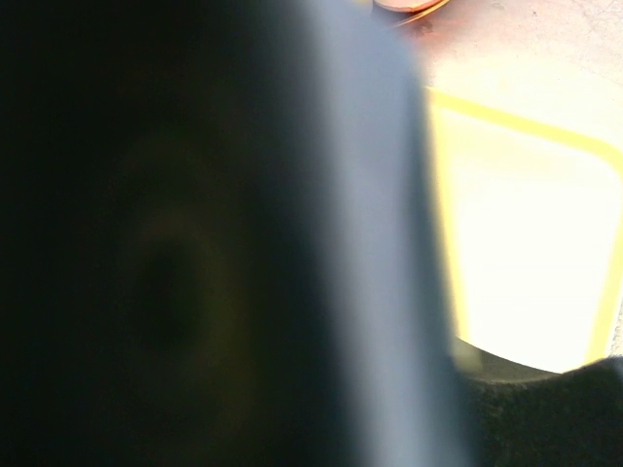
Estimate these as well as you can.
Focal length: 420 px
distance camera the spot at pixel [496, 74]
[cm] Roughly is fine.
approximately 32 cm
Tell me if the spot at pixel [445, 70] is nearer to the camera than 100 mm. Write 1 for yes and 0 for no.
0
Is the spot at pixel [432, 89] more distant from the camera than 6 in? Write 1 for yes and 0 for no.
1
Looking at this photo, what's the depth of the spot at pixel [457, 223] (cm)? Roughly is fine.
approximately 28 cm
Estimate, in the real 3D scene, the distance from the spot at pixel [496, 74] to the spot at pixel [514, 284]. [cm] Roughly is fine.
approximately 16 cm
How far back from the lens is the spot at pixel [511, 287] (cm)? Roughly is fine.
approximately 26 cm
